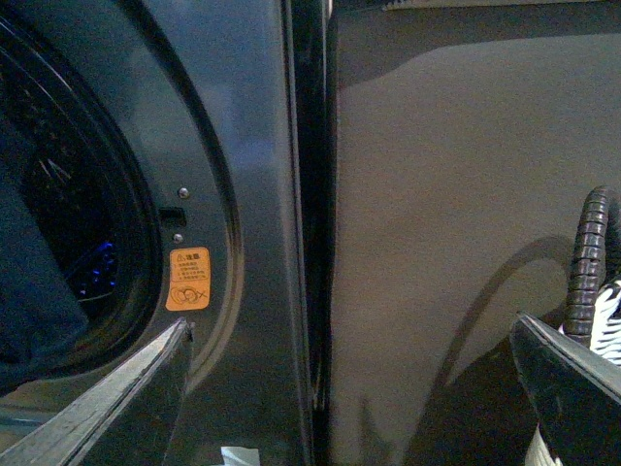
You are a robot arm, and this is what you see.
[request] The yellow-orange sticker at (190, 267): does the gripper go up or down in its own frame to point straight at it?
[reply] Go down.
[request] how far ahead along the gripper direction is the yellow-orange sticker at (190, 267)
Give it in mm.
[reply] Around 171 millimeters forward.
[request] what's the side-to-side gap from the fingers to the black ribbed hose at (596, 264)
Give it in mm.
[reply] Close to 117 millimeters right.
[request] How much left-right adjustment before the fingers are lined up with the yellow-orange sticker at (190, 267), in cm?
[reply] Looks like 10.2 centimeters left.
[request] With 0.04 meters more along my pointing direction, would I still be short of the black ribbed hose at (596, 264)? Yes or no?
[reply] Yes
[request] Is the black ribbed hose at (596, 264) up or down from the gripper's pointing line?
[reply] You'd move down.
